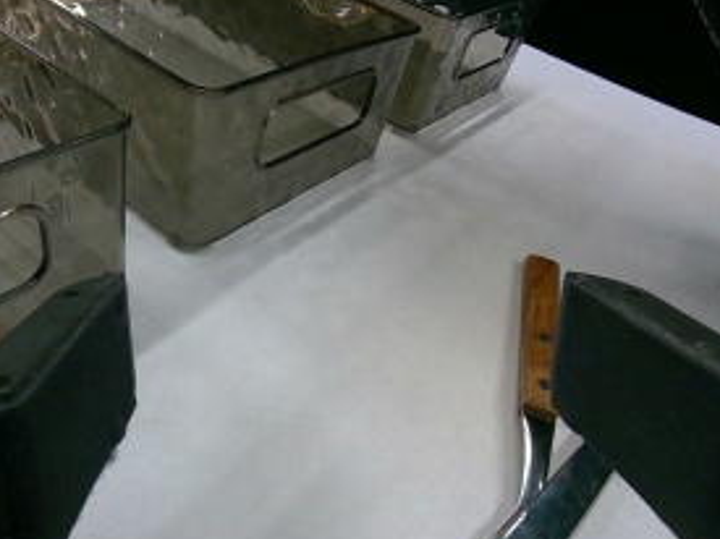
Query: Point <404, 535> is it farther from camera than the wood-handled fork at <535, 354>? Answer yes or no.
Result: no
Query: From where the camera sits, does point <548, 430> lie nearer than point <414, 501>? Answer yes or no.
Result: no
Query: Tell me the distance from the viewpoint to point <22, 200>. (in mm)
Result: 144 millimeters
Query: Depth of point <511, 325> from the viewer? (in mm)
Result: 261 millimeters
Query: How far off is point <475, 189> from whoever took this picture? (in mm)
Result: 341 millimeters
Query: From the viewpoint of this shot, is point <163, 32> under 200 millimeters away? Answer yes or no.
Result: no
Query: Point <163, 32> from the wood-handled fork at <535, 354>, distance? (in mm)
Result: 333 millimeters
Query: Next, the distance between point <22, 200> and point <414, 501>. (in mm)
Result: 148 millimeters
